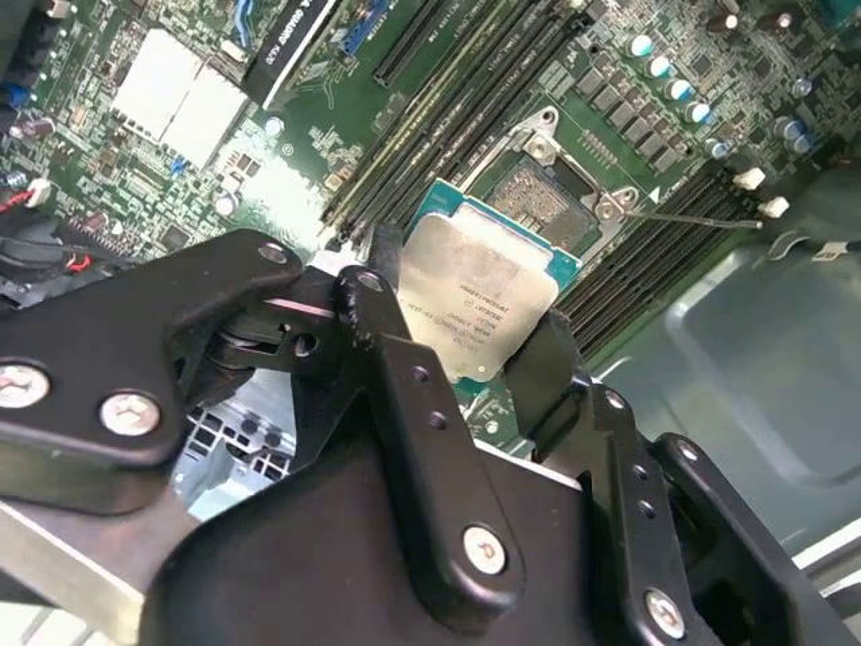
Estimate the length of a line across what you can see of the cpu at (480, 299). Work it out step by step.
True span ≈ 4.2 cm
Edge pixels: (401, 253), (532, 330)
Span in the image = √((532 − 401)² + (330 − 253)²) = 152 px
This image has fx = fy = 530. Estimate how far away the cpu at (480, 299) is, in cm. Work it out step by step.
Distance = focal length × true span ÷ span in the image = 530 × 4.2 ÷ 152 = 14.6 cm
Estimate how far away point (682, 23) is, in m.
0.224
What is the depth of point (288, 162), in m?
0.251
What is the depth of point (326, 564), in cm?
5.9
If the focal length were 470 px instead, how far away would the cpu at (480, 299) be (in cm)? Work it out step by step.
Distance = focal length × true span ÷ span in the image = 470 × 4.2 ÷ 152 = 13.0 cm
